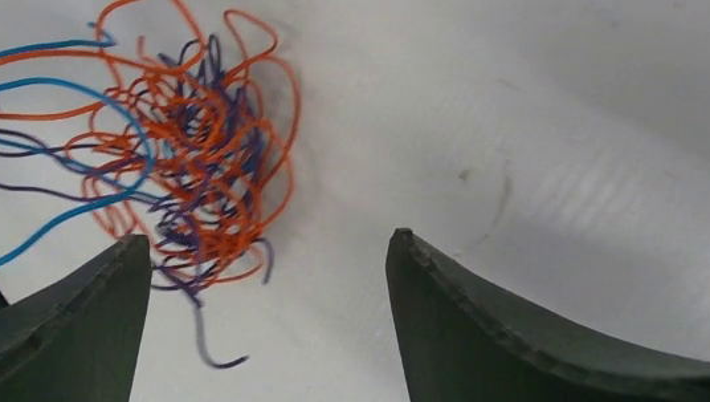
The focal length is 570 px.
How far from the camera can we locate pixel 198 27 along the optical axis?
0.285 metres

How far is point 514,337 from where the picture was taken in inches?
3.33

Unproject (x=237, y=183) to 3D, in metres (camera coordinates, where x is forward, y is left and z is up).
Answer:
(0.259, 0.055, 0.008)

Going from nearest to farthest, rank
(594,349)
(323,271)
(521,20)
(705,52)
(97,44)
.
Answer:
(594,349) < (705,52) < (521,20) < (323,271) < (97,44)

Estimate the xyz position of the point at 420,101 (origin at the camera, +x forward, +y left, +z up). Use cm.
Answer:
(23.1, -2.5, 4.0)

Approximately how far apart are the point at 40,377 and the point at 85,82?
0.969 ft

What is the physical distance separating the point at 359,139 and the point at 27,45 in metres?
0.262

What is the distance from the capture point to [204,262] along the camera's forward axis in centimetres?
26.9

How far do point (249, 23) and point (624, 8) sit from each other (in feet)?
0.517

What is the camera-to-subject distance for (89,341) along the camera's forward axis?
0.312 feet

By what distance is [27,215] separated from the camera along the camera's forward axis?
0.354 m

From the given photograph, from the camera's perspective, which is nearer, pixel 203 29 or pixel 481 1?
pixel 481 1

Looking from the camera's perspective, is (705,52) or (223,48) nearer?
(705,52)

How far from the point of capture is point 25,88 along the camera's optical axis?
357mm

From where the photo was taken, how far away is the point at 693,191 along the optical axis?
0.191 metres

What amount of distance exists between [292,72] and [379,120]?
0.165 ft

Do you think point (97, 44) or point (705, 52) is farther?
point (97, 44)

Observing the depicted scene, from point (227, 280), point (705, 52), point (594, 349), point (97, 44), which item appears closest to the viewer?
point (594, 349)

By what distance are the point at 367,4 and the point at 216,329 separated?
6.59 inches

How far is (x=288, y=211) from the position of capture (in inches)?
10.20

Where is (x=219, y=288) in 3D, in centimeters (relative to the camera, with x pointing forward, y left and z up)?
(27.7, 6.7, -4.3)

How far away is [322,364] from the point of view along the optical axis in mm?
251
